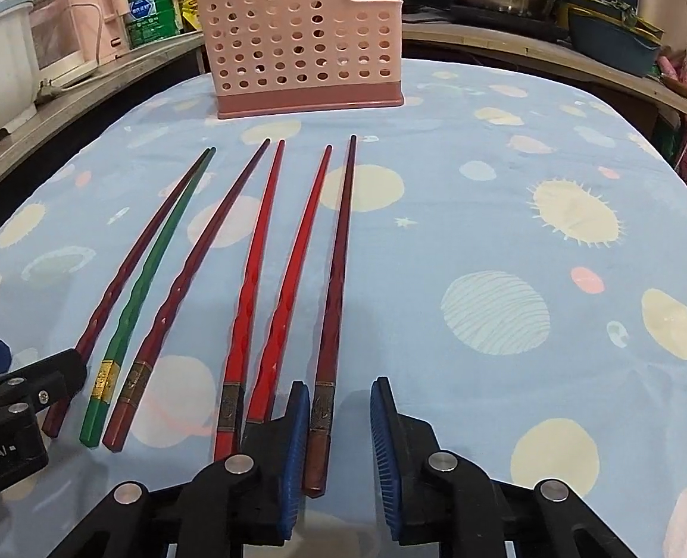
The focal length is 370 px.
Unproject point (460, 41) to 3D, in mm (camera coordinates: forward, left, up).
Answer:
(519, -200, 414)

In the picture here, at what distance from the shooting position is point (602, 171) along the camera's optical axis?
0.232 meters

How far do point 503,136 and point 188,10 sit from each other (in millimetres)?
998

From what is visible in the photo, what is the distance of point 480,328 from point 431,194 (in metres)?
0.097

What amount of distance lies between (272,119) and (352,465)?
0.970ft

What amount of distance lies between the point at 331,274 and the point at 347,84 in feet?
0.743

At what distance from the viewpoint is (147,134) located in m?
0.336

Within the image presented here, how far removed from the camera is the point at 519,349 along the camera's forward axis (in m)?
0.135

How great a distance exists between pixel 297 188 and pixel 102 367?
0.151 metres

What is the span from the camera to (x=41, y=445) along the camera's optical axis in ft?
0.252

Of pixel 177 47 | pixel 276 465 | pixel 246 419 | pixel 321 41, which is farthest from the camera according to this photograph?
pixel 177 47

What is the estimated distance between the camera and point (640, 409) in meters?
0.107

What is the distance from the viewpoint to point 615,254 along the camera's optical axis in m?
0.168

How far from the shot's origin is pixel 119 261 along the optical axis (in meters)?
0.191

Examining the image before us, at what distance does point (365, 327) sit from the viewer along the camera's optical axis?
14.9cm

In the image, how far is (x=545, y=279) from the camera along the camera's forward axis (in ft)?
0.523

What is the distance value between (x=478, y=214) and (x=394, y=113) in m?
0.155

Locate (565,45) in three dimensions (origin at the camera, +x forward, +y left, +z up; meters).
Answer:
(0.613, -0.510, 0.553)

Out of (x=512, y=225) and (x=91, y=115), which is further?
(x=91, y=115)

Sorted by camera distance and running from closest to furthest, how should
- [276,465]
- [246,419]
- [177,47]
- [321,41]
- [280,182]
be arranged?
[276,465] < [246,419] < [280,182] < [321,41] < [177,47]

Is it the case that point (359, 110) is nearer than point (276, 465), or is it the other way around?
point (276, 465)

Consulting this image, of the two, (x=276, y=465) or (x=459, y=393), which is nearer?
(x=276, y=465)

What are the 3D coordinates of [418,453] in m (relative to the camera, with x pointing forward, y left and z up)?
(0.077, -0.017, -0.040)
